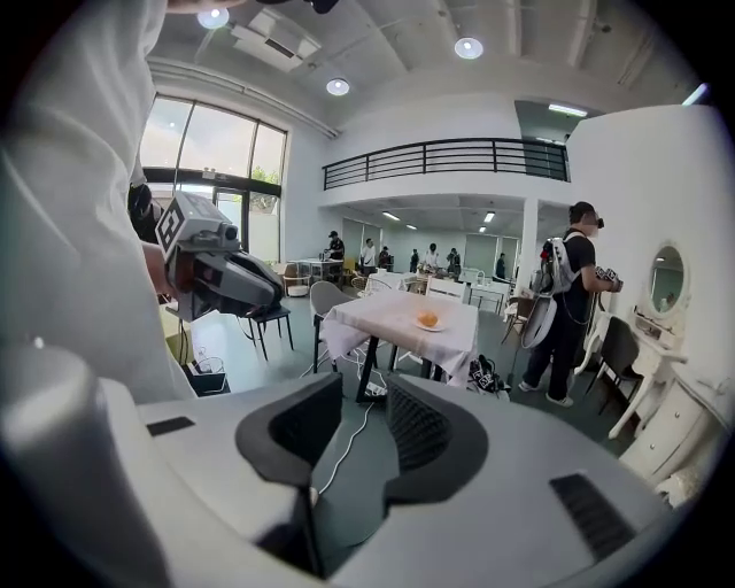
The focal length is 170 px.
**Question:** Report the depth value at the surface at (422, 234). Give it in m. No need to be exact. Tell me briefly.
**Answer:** From where the picture was taken, the surface at (422, 234) is about 6.2 m away.

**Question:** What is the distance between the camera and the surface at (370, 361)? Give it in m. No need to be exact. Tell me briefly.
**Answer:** Along the camera's viewing axis, the surface at (370, 361) is 1.0 m out.

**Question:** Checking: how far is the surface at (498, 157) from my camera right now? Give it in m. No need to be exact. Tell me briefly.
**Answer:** Measured from the camera, the surface at (498, 157) is 2.4 m away.

